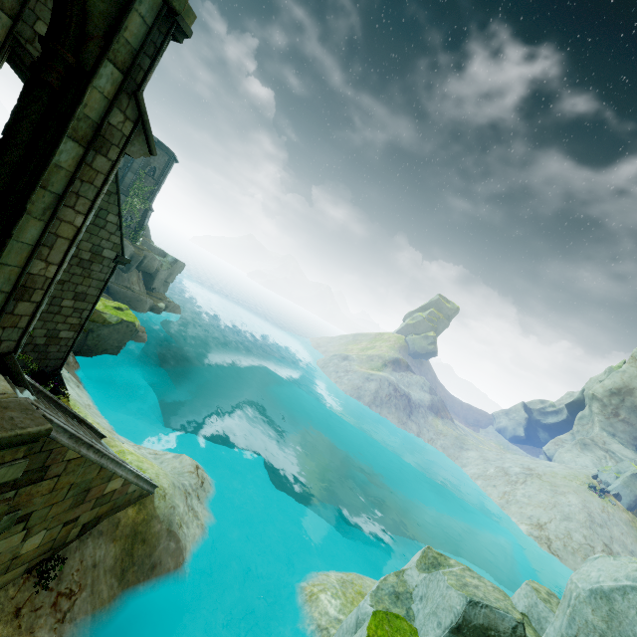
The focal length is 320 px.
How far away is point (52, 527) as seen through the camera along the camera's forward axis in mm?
6645

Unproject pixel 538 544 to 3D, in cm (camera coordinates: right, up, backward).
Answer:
(1960, -2013, -2831)

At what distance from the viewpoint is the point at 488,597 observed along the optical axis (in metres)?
7.30

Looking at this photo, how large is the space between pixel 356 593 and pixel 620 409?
5119 centimetres

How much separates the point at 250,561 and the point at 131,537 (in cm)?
481

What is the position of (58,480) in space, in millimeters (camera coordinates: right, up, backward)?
(-5024, -3122, -6148)

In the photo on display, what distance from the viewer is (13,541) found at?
5.96 metres

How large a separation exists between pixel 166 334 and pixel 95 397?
81.2 ft

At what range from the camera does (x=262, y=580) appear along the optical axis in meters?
11.0

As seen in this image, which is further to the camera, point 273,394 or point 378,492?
point 273,394

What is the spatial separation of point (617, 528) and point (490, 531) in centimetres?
1229

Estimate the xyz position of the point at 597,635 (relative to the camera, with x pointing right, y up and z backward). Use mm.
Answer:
(3695, -4195, -4215)

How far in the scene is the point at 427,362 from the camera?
72625mm

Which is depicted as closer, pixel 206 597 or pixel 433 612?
pixel 433 612

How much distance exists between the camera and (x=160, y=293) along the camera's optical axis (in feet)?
122

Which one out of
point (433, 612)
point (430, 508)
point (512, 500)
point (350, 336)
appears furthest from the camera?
point (350, 336)

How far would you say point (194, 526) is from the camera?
10.7m

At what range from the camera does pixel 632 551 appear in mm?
28609

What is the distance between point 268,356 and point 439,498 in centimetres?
3684

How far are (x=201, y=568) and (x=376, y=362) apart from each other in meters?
46.2

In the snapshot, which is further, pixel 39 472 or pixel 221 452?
pixel 221 452

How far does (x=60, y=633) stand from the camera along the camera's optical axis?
670 centimetres

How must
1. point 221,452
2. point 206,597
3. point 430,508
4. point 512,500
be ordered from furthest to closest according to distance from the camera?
point 512,500 > point 430,508 > point 221,452 > point 206,597
